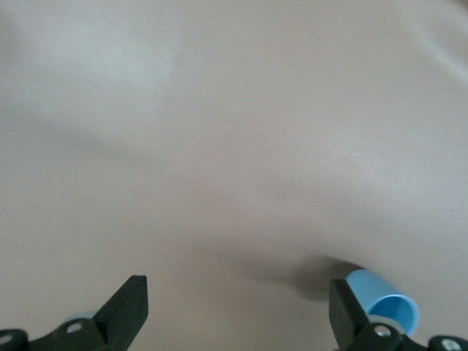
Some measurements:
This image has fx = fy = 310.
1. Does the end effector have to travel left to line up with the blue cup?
No
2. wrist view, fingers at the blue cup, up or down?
Down
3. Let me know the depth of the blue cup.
About 417 mm
